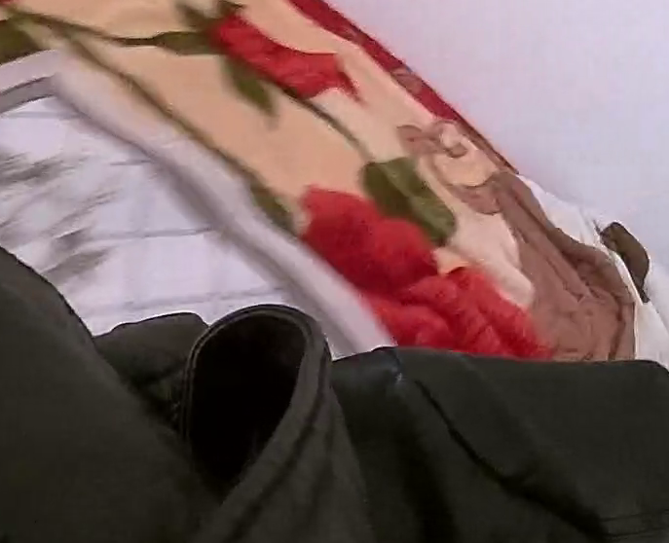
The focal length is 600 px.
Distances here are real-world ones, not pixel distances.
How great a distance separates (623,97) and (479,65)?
233 millimetres

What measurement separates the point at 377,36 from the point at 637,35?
413 mm

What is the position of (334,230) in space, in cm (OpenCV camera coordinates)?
(0.1, -4.0, 58.5)

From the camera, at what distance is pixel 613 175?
919 millimetres

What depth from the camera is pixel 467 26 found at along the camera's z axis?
88.1 cm

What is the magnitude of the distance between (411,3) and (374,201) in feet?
1.426

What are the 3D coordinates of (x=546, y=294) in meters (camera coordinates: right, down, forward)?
(0.279, 0.018, 0.761)

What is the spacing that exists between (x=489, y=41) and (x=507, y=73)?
2.25 inches

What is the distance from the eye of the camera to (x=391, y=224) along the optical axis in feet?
2.102

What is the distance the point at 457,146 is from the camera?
83.6 cm

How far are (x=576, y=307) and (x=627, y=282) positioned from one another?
0.115m

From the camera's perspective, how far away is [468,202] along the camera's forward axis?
30.61 inches

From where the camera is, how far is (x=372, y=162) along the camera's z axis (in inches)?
27.27

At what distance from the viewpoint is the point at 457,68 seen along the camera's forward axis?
92.1cm

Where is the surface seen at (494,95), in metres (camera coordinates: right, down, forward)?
(0.261, -0.289, 0.923)

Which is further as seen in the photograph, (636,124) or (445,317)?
(636,124)

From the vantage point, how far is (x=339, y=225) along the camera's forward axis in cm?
59.3

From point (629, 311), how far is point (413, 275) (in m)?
0.371

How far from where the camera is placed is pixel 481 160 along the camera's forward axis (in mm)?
856
